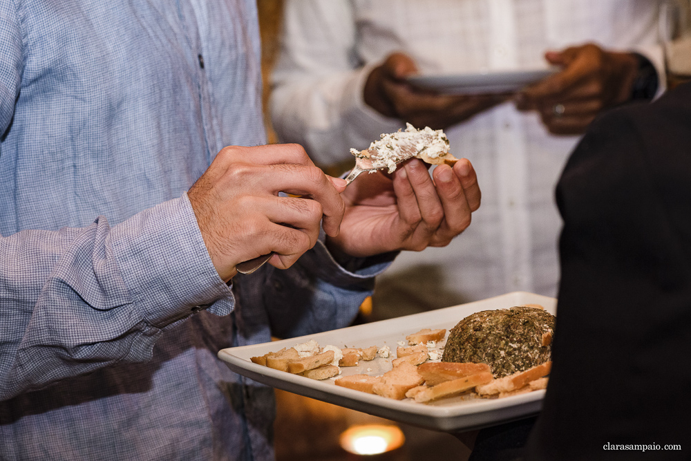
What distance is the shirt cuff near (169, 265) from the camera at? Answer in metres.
0.710 metres
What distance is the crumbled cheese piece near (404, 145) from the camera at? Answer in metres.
0.841 metres
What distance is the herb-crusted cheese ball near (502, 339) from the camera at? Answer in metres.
0.762 metres
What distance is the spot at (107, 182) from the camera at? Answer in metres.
0.840 metres
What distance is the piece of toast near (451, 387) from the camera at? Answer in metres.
0.677 metres
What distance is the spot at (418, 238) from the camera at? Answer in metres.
0.921 metres
